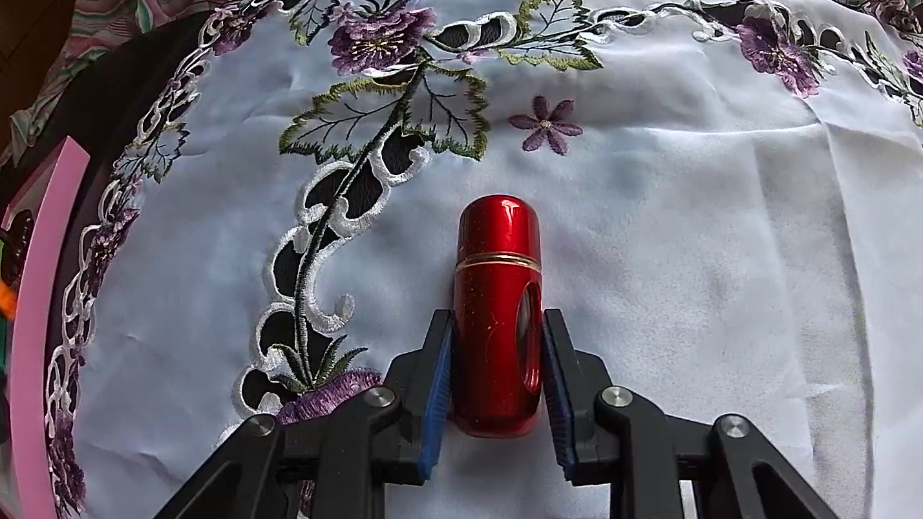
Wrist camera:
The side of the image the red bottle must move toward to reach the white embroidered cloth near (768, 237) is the right.
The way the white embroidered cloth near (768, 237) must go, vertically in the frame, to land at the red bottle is down.
